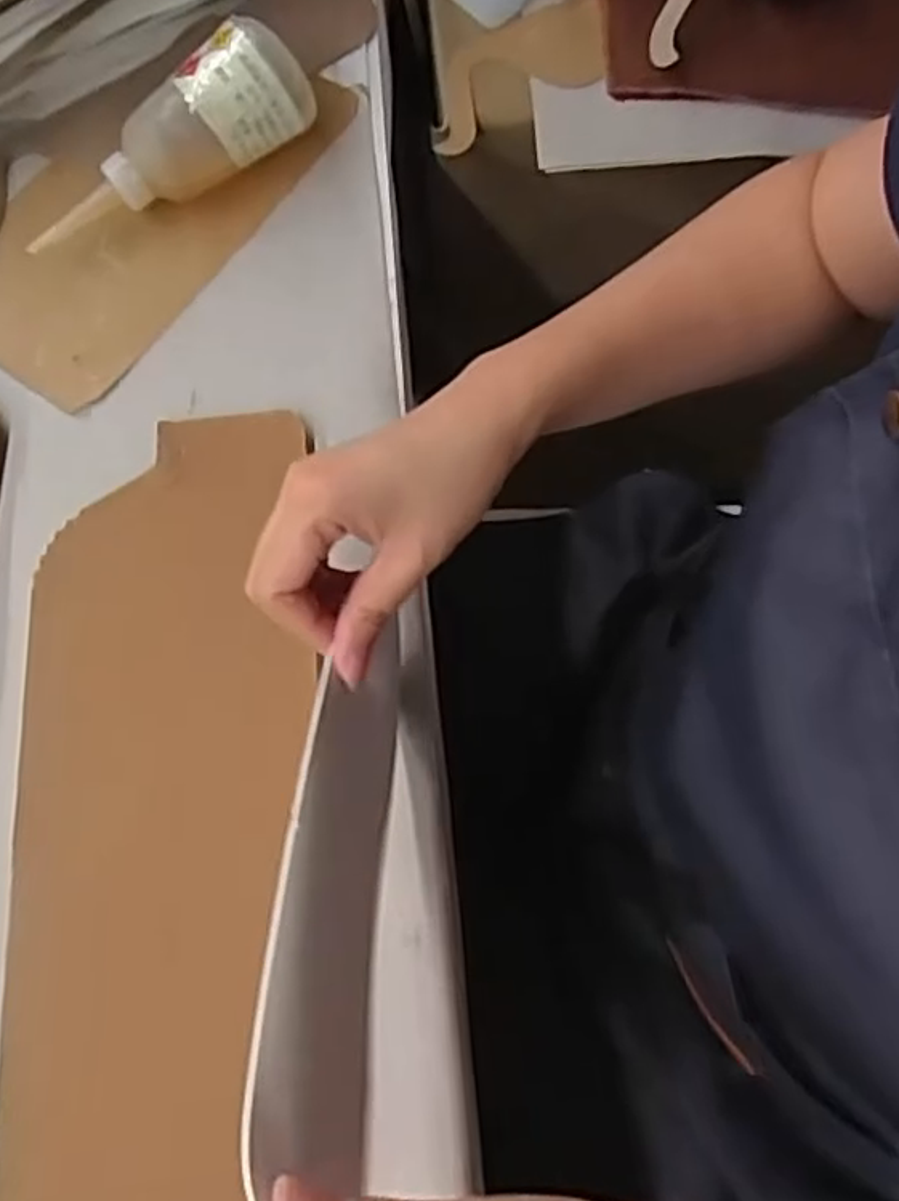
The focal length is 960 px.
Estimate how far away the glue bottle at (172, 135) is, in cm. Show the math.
Edges: (33, 255), (272, 29)
Real span ≈ 18.0 cm
Span in the image = √((272 − 33)² + (255 − 29)²) = 329 px
Depth = focal length × real span ÷ span in the image = 960 × 18.0 ÷ 329 = 52.5 cm
